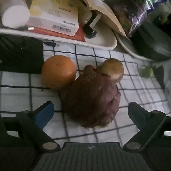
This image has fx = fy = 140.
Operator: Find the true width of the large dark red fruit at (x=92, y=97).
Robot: 0.070 m
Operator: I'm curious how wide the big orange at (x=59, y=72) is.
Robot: 0.049 m
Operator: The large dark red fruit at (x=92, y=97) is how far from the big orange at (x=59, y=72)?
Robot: 0.057 m
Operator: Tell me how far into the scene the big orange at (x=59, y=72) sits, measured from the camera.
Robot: 0.186 m
